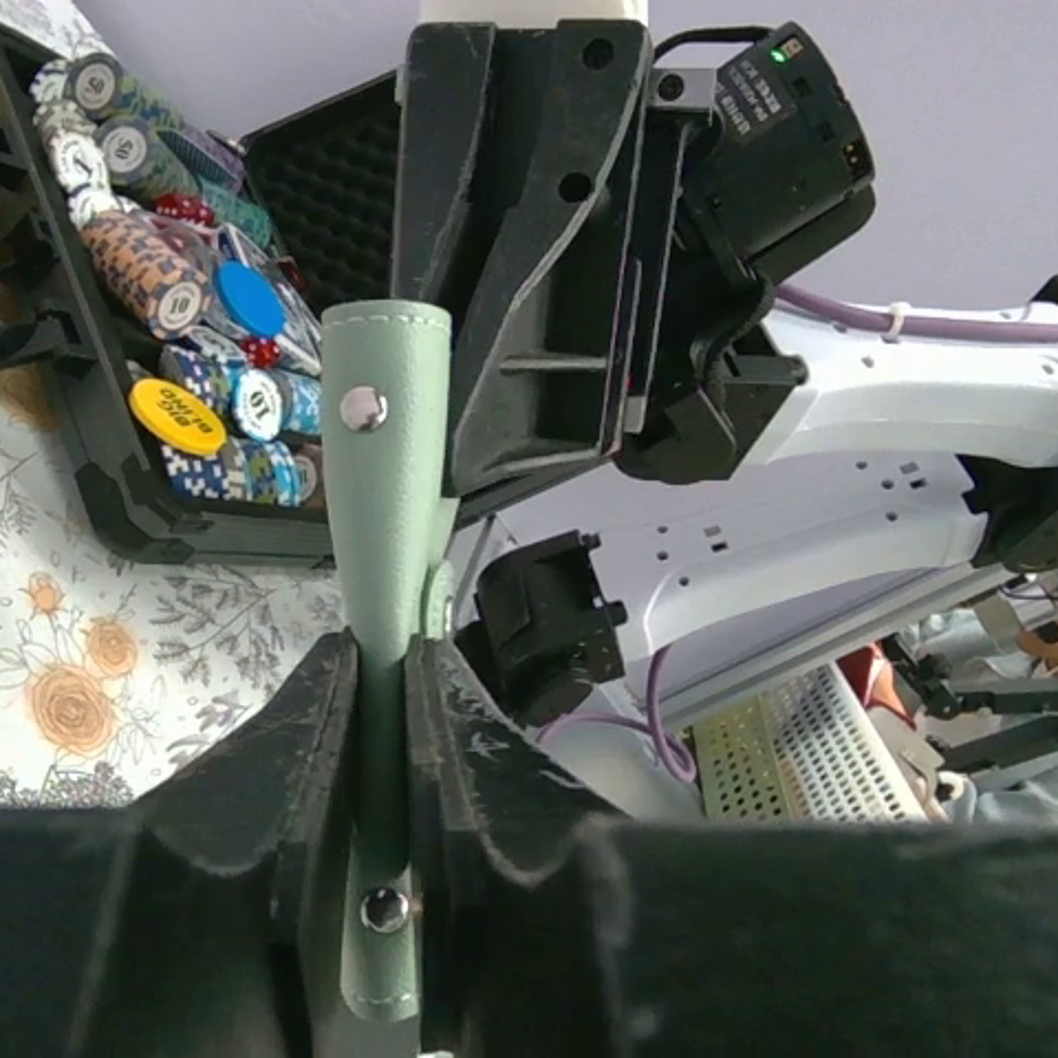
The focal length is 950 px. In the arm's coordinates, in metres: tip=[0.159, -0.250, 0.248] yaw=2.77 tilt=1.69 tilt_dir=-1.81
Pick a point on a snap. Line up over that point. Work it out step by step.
Snap: at (384, 909)
Where the gripper would land: (385, 658)
Gap right in the image ≈ 0.010 m
Gap up in the image ≈ -0.035 m
Image right, in the arm's axes = (cos(yaw), sin(yaw)) = (cos(2.77), sin(2.77)) = (-0.932, 0.363)
Image up, in the arm's axes = (-sin(yaw), cos(yaw)) = (-0.363, -0.932)
Move = gap right × image right + gap up × image up = 0.010 × (-0.932, 0.363) + (-0.035) × (-0.363, -0.932) = (0.003, 0.036) m
Goal = tip + move = (0.159, -0.250) + (0.003, 0.036) = (0.162, -0.214) m
Length of the move = √(0.003² + 0.036²) = 0.036 m
Lined up before moving (within 0.02 m)? 0.036 ≥ 0.02, so no
